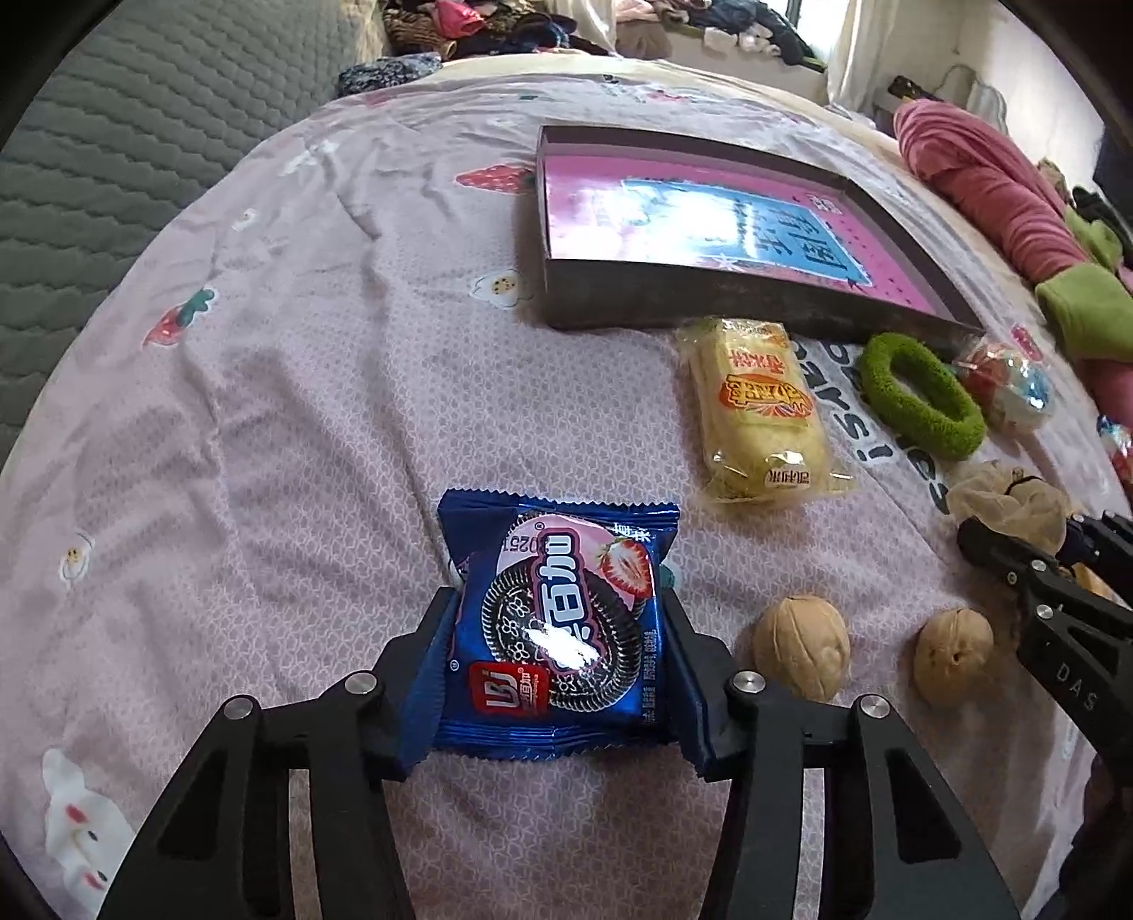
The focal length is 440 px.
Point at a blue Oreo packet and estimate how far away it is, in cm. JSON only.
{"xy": [556, 669], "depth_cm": 9.6}
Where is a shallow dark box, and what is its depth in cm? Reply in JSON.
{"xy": [808, 206], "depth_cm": 28.0}
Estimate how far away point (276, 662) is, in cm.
10.2
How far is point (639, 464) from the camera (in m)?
0.150
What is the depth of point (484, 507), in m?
0.121
